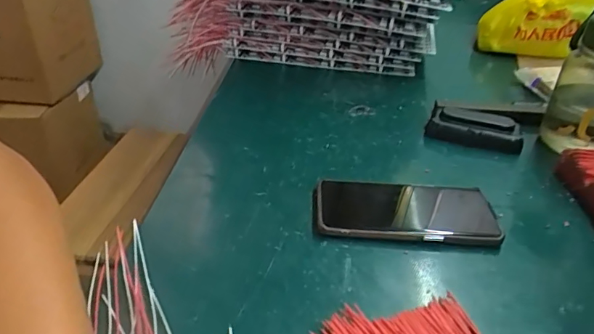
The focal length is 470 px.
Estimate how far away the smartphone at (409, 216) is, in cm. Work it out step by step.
Opposite edges: (313, 209), (497, 220)
Physical size across the line of sight ≈ 17.3 cm
Size in the image = √((497 - 313)² + (220 - 209)²) = 184 px
Depth = focal length × physical size / size in the image = 470 × 17.3 / 184 = 44.2 cm
